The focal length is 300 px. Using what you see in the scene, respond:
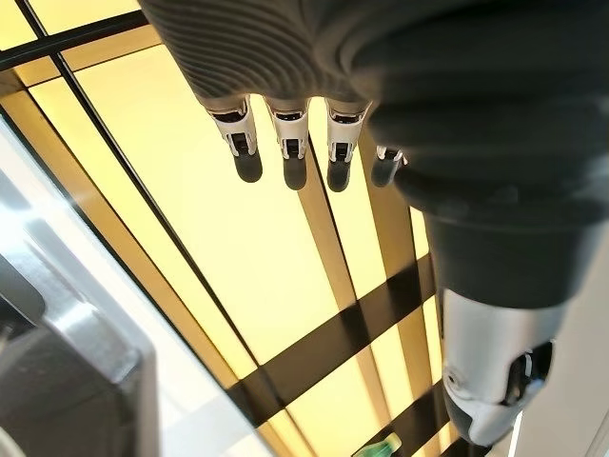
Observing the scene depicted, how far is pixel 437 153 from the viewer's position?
62 mm

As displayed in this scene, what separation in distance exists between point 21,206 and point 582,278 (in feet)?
1.308

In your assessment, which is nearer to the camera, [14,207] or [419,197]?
[419,197]

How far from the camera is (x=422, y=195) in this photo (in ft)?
0.227

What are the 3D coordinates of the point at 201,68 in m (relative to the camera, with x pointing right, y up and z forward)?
(-0.028, 0.045, 0.076)

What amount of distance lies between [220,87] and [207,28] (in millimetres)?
19

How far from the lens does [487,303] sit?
76 mm

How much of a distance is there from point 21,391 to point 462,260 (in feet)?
1.295

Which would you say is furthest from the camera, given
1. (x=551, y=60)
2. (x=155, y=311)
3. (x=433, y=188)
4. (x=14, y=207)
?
(x=155, y=311)

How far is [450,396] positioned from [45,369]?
1.217 feet

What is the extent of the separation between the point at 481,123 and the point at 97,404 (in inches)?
16.00

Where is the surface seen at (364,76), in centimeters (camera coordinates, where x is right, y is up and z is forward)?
(1.1, 3.5, 6.1)

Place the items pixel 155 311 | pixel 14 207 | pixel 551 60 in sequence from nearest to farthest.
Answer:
1. pixel 551 60
2. pixel 14 207
3. pixel 155 311

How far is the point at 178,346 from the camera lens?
458 mm

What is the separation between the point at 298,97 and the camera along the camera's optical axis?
8.3 centimetres

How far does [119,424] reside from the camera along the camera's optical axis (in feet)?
0.944

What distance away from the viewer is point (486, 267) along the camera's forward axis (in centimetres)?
7.1

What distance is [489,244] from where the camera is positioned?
0.219ft

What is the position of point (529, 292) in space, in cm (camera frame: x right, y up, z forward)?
(5.1, -1.1, 7.1)

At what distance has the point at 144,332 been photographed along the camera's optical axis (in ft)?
1.184

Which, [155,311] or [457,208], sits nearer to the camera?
[457,208]

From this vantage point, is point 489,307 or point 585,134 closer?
point 585,134

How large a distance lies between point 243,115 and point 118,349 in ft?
1.109
